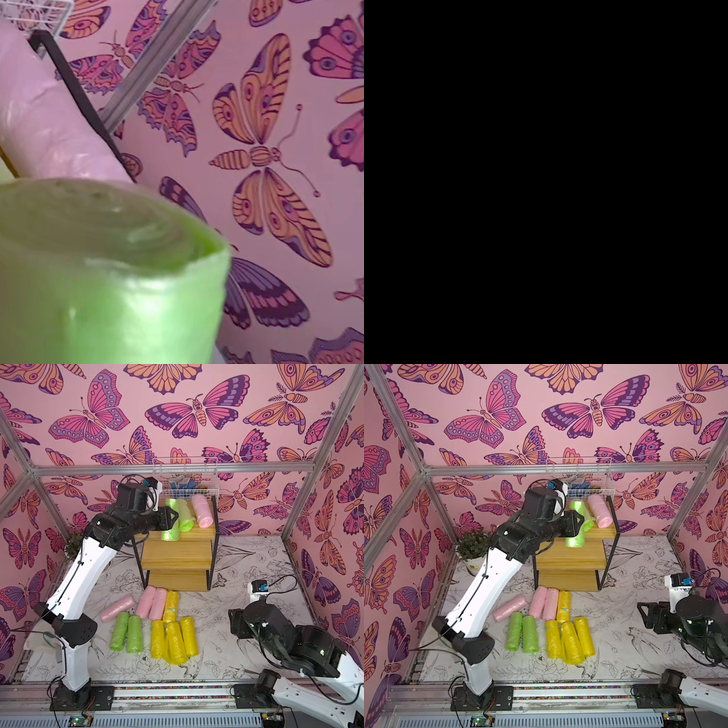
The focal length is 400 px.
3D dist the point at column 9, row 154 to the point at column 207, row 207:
592mm
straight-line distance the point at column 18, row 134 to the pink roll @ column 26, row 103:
18mm
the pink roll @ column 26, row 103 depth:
213mm
